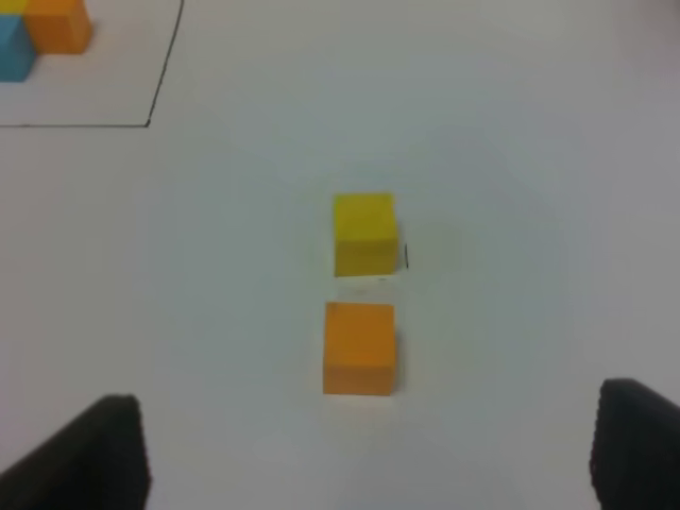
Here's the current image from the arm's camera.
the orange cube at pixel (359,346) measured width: 4.0 cm
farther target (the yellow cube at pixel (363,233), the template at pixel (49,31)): the template
